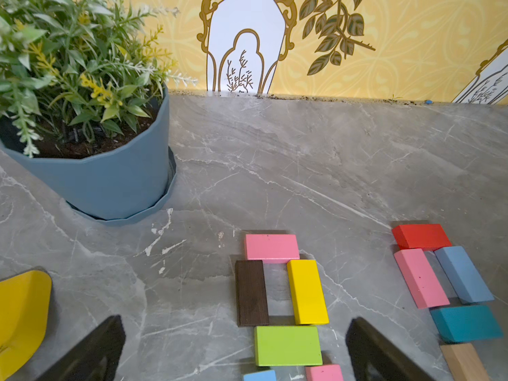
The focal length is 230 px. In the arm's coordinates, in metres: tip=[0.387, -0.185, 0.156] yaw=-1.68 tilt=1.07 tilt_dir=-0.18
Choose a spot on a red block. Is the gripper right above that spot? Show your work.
Red block: pixel (420, 236)
Where the gripper would land: (212, 348)
Gap right in the picture ≈ 0.256 m
Gap up in the picture ≈ 0.113 m
Picture right, in the arm's axes = (cos(yaw), sin(yaw)) = (cos(-1.68), sin(-1.68)) = (-0.109, -0.994)
Picture up, in the arm's axes = (-sin(yaw), cos(yaw)) = (0.994, -0.109)
Move = gap right · picture right + gap up · picture up = 0.256 · (-0.109, -0.994) + 0.113 · (0.994, -0.109) = (0.084, -0.267) m
Goal = tip + move = (0.387, -0.185) + (0.084, -0.267) = (0.471, -0.452) m
Length of the move = √(0.084² + (-0.267)²) = 0.280 m
Lined up (within 0.02 m)? 0.280 ≥ 0.02, so no
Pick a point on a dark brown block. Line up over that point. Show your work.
Dark brown block: pixel (251, 292)
Where the gripper would land: (212, 348)
Gap right in the picture ≈ 0.037 m
Gap up in the picture ≈ 0.045 m
Picture right, in the arm's axes = (cos(yaw), sin(yaw)) = (cos(-1.68), sin(-1.68)) = (-0.109, -0.994)
Picture up, in the arm's axes = (-sin(yaw), cos(yaw)) = (0.994, -0.109)
Move = gap right · picture right + gap up · picture up = 0.037 · (-0.109, -0.994) + 0.045 · (0.994, -0.109) = (0.041, -0.042) m
Goal = tip + move = (0.387, -0.185) + (0.041, -0.042) = (0.428, -0.227) m
Length of the move = √(0.041² + (-0.042)²) = 0.059 m
Lined up already (within 0.02 m)? 0.059 ≥ 0.02, so no
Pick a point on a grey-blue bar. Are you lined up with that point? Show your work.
Grey-blue bar: pixel (463, 274)
Where the gripper would land: (212, 348)
Gap right in the picture ≈ 0.289 m
Gap up in the picture ≈ 0.069 m
Picture right, in the arm's axes = (cos(yaw), sin(yaw)) = (cos(-1.68), sin(-1.68)) = (-0.109, -0.994)
Picture up, in the arm's axes = (-sin(yaw), cos(yaw)) = (0.994, -0.109)
Move = gap right · picture right + gap up · picture up = 0.289 · (-0.109, -0.994) + 0.069 · (0.994, -0.109) = (0.037, -0.295) m
Goal = tip + move = (0.387, -0.185) + (0.037, -0.295) = (0.424, -0.480) m
Length of the move = √(0.037² + (-0.295)²) = 0.297 m
Lined up (within 0.02 m)? 0.297 ≥ 0.02, so no
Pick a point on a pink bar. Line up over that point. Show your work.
Pink bar: pixel (421, 277)
Where the gripper would land: (212, 348)
Gap right in the picture ≈ 0.237 m
Gap up in the picture ≈ 0.065 m
Picture right, in the arm's axes = (cos(yaw), sin(yaw)) = (cos(-1.68), sin(-1.68)) = (-0.109, -0.994)
Picture up, in the arm's axes = (-sin(yaw), cos(yaw)) = (0.994, -0.109)
Move = gap right · picture right + gap up · picture up = 0.237 · (-0.109, -0.994) + 0.065 · (0.994, -0.109) = (0.039, -0.243) m
Goal = tip + move = (0.387, -0.185) + (0.039, -0.243) = (0.426, -0.428) m
Length of the move = √(0.039² + (-0.243)²) = 0.246 m
Lined up already (within 0.02 m)? 0.246 ≥ 0.02, so no
